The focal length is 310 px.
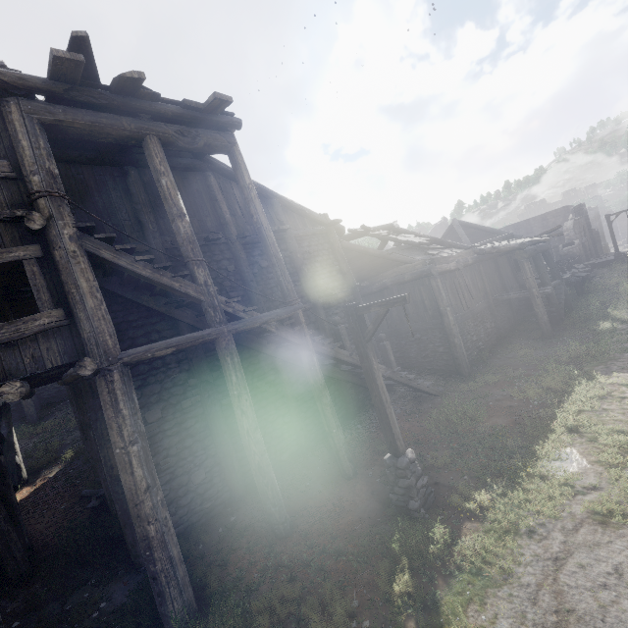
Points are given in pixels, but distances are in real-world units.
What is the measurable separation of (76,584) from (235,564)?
3.67 m

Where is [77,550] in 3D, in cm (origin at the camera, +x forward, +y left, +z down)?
(812, 613, 613)

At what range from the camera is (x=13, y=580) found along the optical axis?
291 inches

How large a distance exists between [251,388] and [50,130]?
7.74 meters

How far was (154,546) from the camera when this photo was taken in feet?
18.4

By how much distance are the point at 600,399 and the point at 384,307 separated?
764 cm

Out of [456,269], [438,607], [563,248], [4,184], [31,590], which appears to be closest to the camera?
[438,607]

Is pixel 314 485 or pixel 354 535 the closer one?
pixel 354 535

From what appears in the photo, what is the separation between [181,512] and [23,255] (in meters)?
6.78

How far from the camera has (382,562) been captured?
5.89 metres

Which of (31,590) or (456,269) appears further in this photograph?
(456,269)

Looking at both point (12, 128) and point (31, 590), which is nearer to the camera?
point (12, 128)

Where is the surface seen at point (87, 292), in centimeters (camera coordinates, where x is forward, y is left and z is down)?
(585, 421, -39)

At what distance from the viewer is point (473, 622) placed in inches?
173

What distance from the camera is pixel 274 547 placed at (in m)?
6.96

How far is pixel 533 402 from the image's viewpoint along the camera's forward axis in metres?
10.2

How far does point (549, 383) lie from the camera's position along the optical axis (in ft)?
35.6

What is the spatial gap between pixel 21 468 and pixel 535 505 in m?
16.1

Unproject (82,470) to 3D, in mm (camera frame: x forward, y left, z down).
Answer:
(11797, 8682, 5880)

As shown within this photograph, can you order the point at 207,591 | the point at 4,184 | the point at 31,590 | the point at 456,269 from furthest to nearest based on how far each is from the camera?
the point at 456,269 > the point at 31,590 > the point at 207,591 > the point at 4,184

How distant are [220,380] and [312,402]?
3555 millimetres

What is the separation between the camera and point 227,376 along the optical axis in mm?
7281

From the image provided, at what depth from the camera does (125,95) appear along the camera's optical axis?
6.90m
